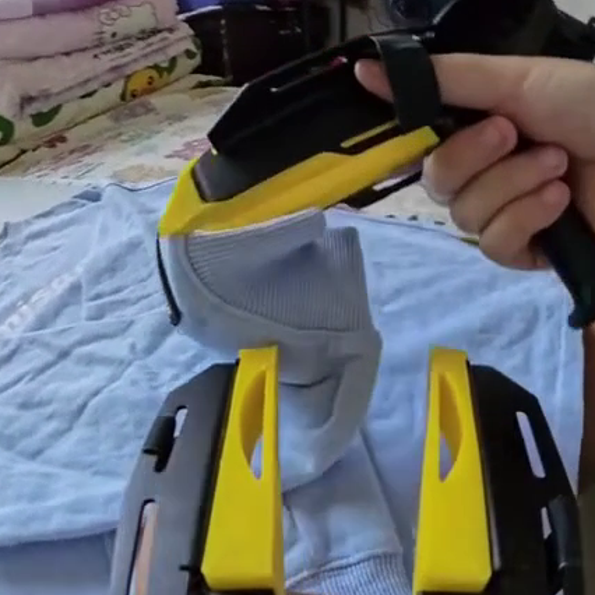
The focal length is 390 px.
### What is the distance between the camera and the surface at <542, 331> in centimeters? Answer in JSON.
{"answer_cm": 29.8}

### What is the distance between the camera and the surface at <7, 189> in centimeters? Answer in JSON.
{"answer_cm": 80.5}

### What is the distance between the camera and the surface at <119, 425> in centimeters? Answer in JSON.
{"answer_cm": 25.4}

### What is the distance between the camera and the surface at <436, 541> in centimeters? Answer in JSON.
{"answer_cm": 6.0}

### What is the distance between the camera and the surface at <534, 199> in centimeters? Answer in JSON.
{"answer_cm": 13.1}

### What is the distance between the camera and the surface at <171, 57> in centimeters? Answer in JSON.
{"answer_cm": 139.3}

